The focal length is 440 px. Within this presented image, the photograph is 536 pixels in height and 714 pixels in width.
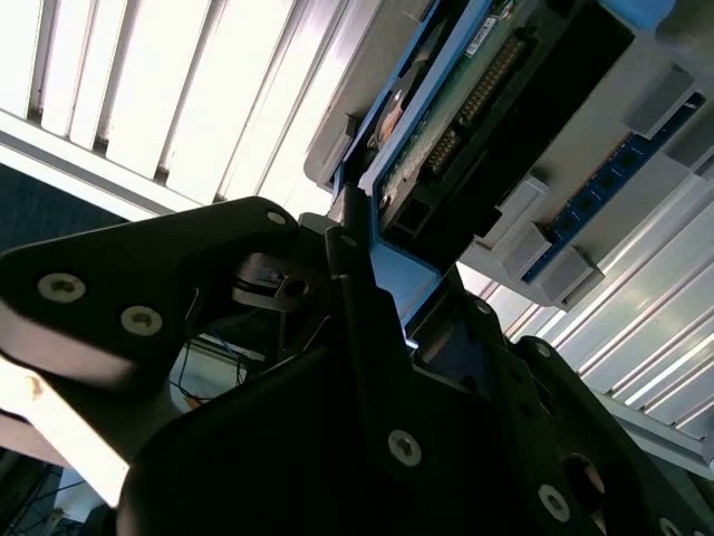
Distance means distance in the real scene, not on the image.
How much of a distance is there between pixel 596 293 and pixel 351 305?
29.2cm

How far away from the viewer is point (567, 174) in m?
0.27

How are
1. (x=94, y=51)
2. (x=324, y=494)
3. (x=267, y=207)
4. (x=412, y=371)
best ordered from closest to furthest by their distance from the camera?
(x=324, y=494) < (x=412, y=371) < (x=267, y=207) < (x=94, y=51)

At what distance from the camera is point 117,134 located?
273 millimetres

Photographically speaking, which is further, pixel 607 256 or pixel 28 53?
pixel 607 256

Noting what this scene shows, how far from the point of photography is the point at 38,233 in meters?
1.25

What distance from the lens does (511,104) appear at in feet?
0.35

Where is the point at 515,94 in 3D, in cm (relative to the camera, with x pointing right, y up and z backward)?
(3.9, 4.1, -10.7)

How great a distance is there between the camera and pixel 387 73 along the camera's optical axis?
0.24 metres

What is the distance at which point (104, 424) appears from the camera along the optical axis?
0.07 metres

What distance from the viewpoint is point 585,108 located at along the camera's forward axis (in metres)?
0.25

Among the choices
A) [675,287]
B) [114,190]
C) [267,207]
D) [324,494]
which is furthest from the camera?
[675,287]

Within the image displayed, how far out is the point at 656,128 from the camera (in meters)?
0.23

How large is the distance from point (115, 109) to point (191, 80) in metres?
0.05

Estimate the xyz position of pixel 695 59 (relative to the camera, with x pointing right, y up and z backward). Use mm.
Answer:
(90, 54, -116)

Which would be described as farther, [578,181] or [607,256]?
[607,256]

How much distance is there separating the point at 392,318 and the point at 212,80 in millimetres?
219

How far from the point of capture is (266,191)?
290 mm

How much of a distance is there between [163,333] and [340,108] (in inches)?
8.38

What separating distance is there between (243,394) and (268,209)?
5.7 centimetres

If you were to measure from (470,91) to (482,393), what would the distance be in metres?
0.07

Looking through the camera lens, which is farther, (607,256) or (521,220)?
(607,256)

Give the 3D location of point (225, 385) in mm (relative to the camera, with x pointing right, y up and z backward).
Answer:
(-399, -372, -1355)
